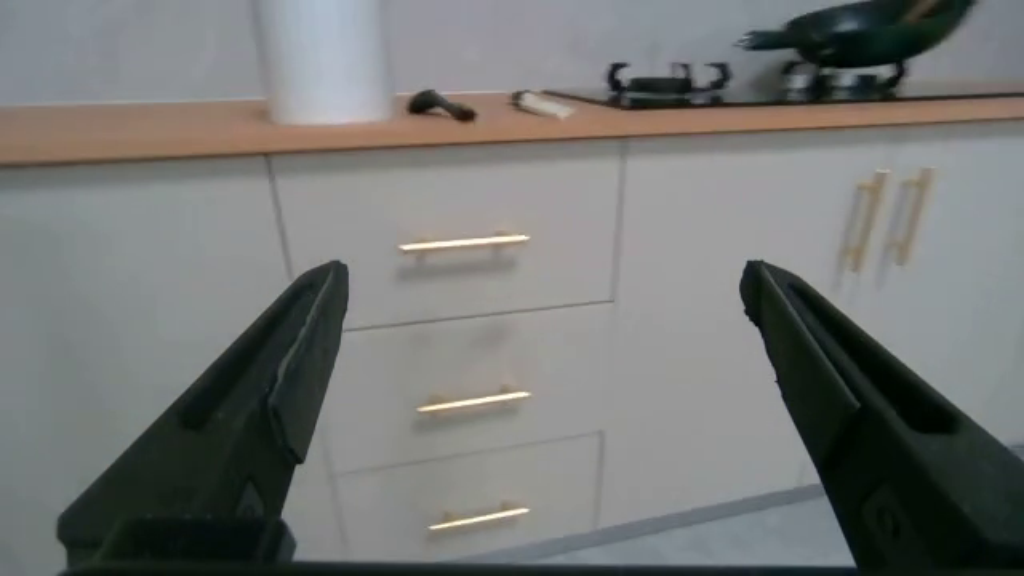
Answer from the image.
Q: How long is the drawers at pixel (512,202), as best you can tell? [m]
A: 0.392 meters.
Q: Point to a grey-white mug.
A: Not found.
